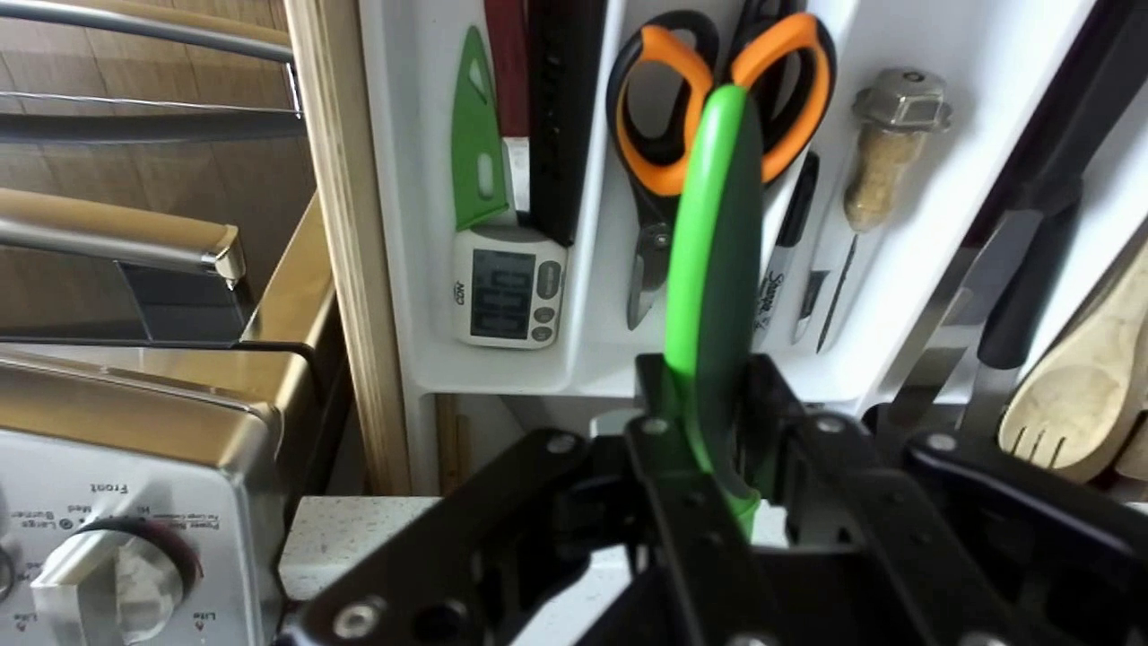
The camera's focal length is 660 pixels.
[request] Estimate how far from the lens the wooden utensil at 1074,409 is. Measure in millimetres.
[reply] 397
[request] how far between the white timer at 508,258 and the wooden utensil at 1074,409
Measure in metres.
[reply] 0.350
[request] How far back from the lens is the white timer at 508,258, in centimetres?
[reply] 35.3
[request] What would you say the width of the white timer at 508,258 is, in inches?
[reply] 2.4
